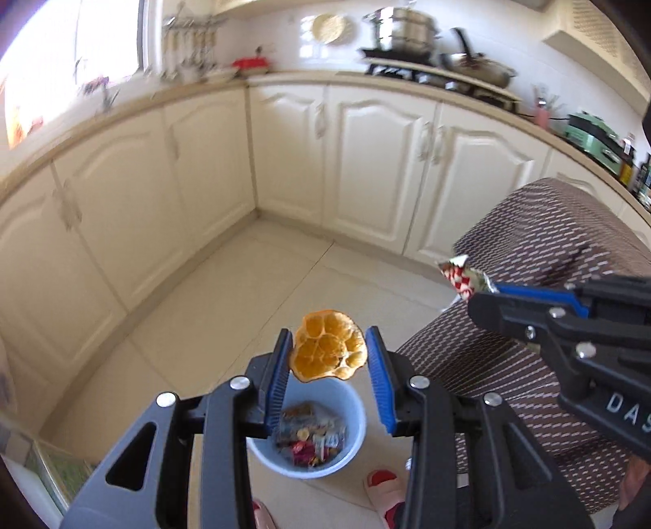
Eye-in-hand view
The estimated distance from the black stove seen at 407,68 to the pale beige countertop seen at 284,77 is 19.0 inches.
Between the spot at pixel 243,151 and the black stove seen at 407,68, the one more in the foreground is the black stove seen at 407,68.
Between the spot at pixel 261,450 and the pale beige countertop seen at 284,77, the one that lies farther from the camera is the pale beige countertop seen at 284,77.
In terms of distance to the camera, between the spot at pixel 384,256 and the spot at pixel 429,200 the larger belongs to the spot at pixel 384,256.
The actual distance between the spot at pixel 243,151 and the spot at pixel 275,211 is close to 14.3 inches.
